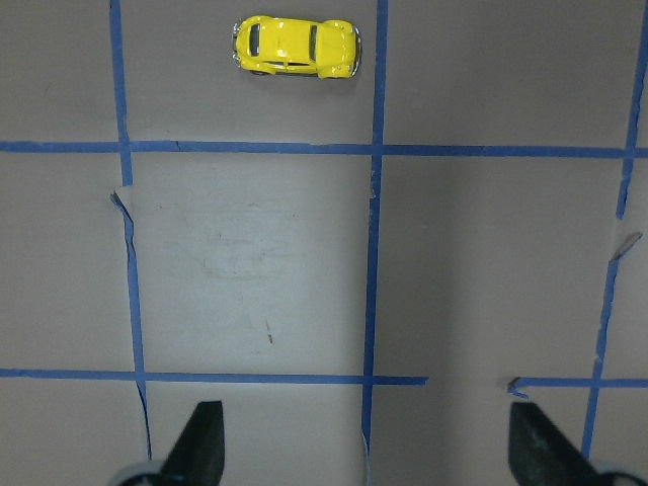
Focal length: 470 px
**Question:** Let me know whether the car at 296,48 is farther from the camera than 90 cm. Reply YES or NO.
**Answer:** NO

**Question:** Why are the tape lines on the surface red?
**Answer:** They aren't red; they're blue.

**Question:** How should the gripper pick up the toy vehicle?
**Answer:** Grip it gently across its sides.

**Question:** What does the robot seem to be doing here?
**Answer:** It seems to be moving a toy car around a surface marked with a taped grid.

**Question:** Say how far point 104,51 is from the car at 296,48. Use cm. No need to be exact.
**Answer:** 18

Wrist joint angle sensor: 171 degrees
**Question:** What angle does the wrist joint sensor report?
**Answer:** The wrist joint sensor reports 171 degrees.

